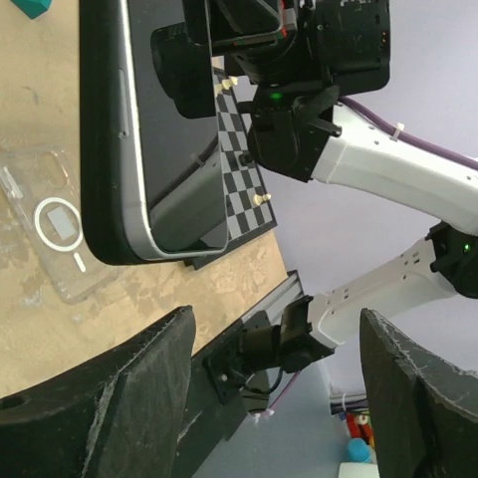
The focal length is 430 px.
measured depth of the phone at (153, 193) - 0.130 m.
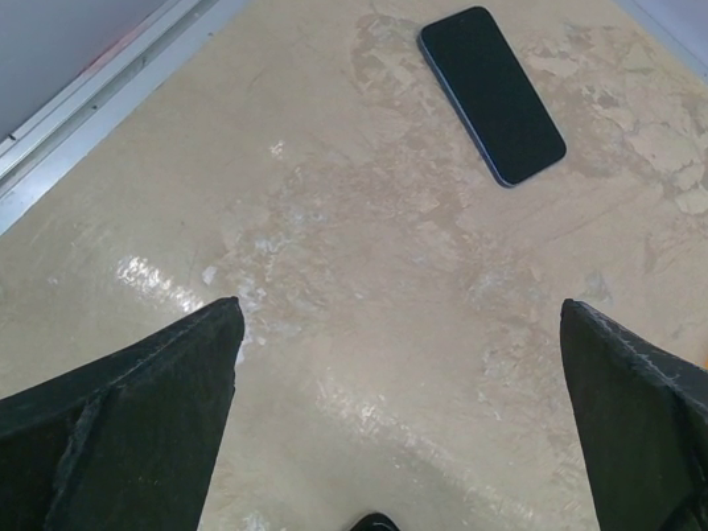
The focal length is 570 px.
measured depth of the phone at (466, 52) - 0.465 m.
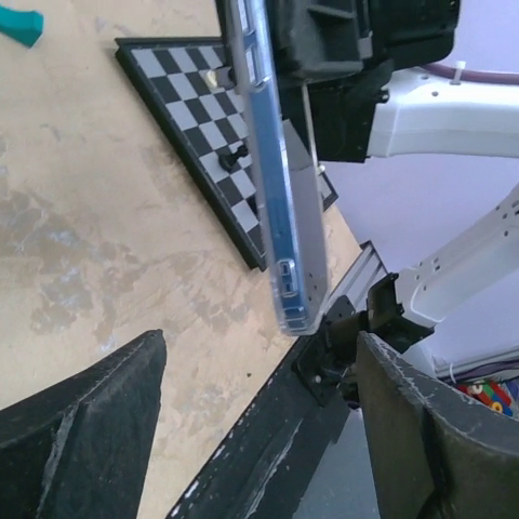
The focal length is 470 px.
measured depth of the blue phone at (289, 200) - 0.129 m.
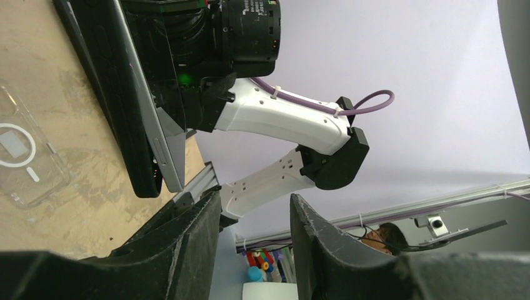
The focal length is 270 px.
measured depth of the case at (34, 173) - 0.340 m.
